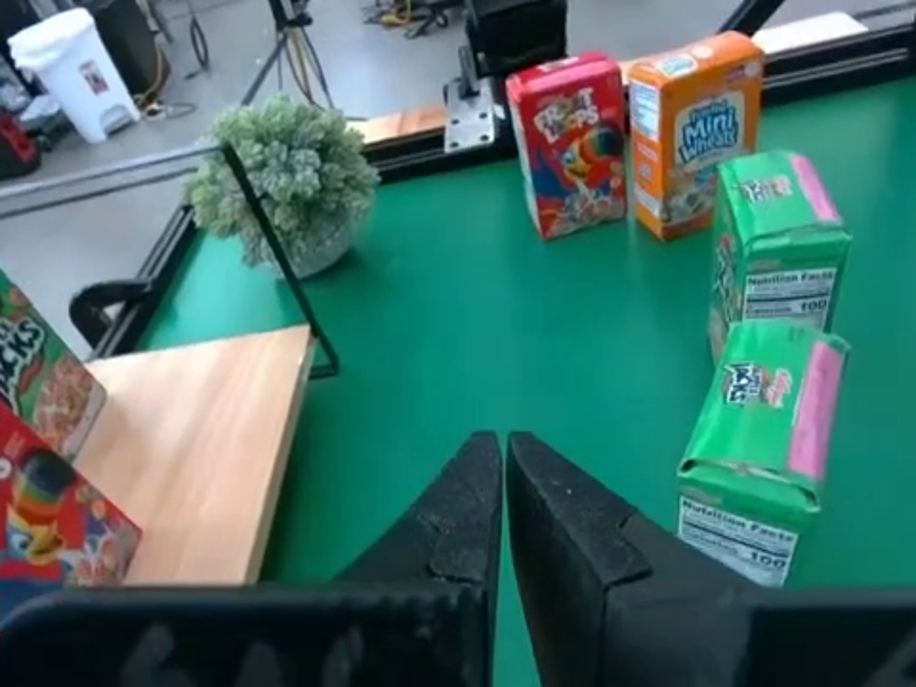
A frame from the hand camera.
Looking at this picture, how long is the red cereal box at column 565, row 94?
0.123 m
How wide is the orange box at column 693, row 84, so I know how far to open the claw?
0.082 m
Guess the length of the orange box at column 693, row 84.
0.126 m
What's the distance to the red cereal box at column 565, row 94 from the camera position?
0.420 m
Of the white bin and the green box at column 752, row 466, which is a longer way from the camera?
The white bin
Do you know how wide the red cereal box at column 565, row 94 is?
0.076 m
